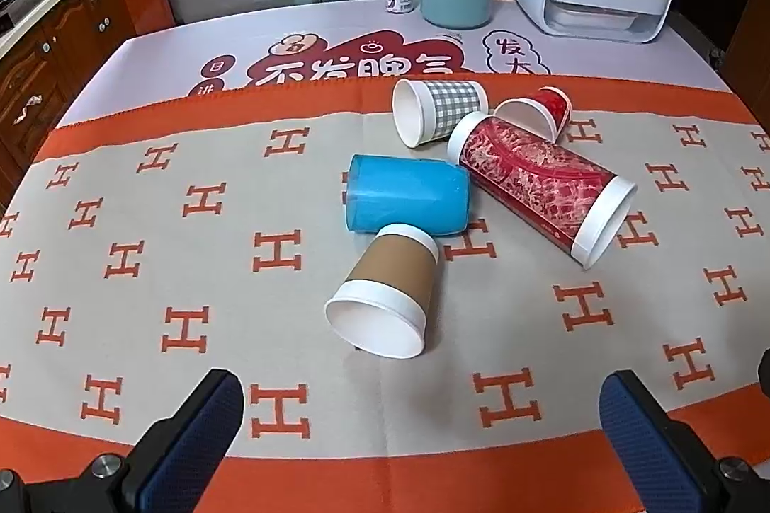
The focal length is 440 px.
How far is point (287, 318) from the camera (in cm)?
37.2
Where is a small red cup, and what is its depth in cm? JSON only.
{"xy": [547, 110], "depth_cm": 43.6}
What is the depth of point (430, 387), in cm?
34.1
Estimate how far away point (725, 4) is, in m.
2.153
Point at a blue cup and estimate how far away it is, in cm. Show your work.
Position in the image: (389, 189)
Endpoints: (347, 192), (468, 199)
Size in pixels = √((468 - 347)² + (199 - 192)²) = 121 px
Real size ≈ 10.7 cm
Depth = focal length × real size / size in pixels = 440 × 10.7 / 121 = 38.9 cm
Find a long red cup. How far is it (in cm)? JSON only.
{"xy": [570, 199], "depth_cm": 35.7}
